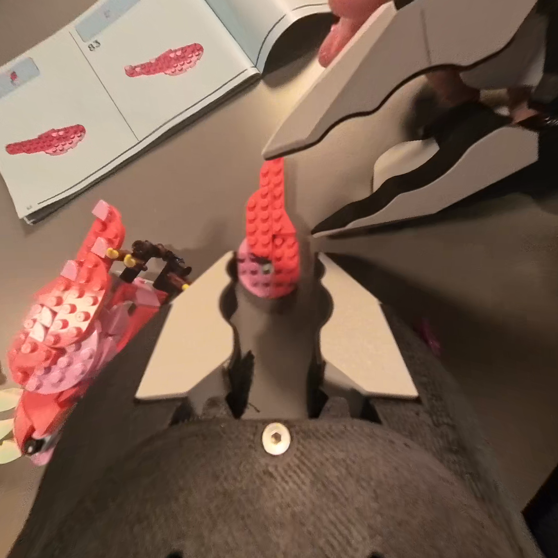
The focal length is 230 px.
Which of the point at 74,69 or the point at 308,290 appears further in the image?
the point at 74,69

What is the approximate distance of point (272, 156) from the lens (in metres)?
0.11

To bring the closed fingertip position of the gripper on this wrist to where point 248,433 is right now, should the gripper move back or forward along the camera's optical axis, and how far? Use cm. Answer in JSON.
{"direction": "back", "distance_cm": 10.1}

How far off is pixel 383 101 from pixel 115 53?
0.691 ft

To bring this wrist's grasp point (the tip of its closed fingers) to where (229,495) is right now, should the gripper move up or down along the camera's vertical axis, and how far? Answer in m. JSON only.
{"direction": "down", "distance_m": 0.054}

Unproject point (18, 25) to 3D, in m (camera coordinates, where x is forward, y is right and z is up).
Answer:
(0.186, -0.207, 0.201)

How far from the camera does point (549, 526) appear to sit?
19.1 centimetres

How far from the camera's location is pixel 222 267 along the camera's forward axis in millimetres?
116

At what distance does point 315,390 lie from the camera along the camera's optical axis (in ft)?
0.48

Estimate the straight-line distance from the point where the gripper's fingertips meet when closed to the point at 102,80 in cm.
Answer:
18.8

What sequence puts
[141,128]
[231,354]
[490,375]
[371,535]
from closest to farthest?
[371,535]
[231,354]
[490,375]
[141,128]

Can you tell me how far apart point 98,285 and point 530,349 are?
0.24 metres

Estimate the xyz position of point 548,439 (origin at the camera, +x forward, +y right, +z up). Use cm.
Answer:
(13.5, 15.5, -9.3)

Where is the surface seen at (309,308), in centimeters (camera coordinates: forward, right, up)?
(15.1, 2.0, -1.9)

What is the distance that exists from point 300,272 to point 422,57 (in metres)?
0.11

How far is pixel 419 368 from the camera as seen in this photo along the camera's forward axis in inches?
2.73

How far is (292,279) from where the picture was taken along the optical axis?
143 mm

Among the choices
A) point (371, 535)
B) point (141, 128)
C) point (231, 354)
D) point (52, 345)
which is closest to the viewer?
point (371, 535)

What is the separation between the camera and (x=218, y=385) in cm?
6.8

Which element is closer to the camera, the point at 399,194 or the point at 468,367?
the point at 399,194

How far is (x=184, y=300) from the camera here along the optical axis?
0.10 m

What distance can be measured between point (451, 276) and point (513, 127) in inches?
3.25

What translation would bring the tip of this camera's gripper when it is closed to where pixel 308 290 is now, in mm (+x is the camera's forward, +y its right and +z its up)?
(0, 19, -22)

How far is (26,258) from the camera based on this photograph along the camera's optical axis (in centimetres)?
16.4

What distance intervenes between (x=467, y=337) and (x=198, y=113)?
9.23 inches

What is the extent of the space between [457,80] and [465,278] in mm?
108

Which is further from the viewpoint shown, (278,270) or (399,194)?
(278,270)
